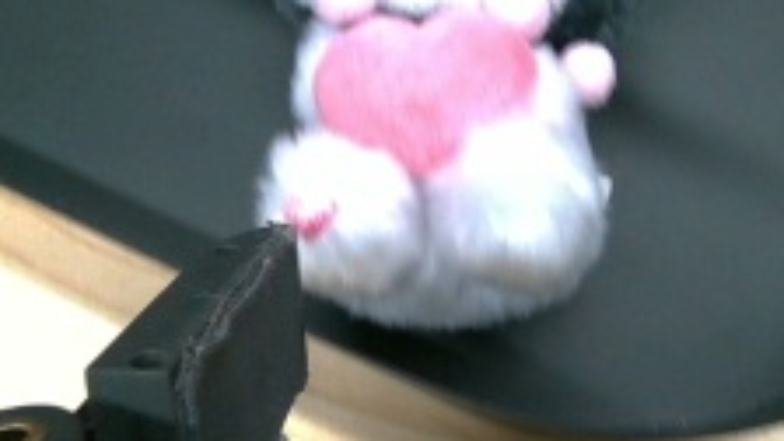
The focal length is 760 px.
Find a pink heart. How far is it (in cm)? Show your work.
Pixel: (414, 82)
Endpoints: (425, 22), (425, 173)
Size in pixels = 173 − 22 = 151 px
Physical size ≈ 2.4 cm
Depth = focal length × physical size / size in pixels = 760 × 2.4 / 151 = 12.1 cm
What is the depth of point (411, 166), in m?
0.103
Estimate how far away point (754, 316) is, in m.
0.153
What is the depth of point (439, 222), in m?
0.110
